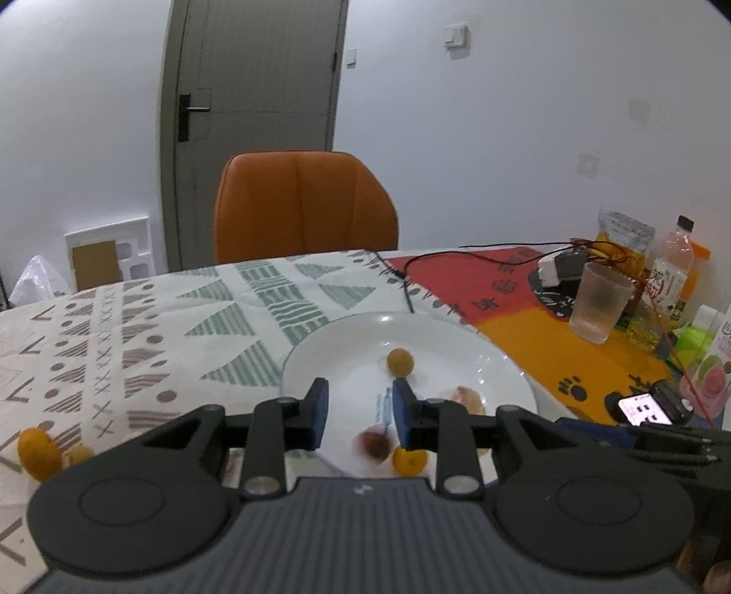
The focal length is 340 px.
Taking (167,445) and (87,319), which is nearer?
(167,445)

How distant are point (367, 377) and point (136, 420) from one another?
0.203m

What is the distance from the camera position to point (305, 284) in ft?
1.457

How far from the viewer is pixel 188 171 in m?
1.329

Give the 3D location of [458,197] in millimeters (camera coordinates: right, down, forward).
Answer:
(305, -341, 1009)

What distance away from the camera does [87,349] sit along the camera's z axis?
0.274m

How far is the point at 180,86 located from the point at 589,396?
1.702 metres

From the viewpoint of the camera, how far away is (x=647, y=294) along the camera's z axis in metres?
0.395

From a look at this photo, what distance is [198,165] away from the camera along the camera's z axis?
52.81 inches

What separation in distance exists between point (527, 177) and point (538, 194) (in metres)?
0.058

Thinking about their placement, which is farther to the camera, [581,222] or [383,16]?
[383,16]

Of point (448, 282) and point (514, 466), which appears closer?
point (514, 466)

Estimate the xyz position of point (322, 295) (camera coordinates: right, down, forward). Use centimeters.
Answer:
(-5.1, -1.2, 42.9)

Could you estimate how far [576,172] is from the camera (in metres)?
0.647

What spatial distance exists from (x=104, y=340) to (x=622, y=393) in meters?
0.599

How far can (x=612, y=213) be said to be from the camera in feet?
1.808

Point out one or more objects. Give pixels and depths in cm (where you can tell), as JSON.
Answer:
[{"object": "small orange", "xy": [409, 460]}, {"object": "white plate", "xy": [458, 348], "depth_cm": 31.6}, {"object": "phone", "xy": [644, 408], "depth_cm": 26.6}, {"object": "ribbed glass", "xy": [597, 303]}, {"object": "juice carton", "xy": [710, 365]}, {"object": "black cable", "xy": [406, 280]}]

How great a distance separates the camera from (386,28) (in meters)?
1.078
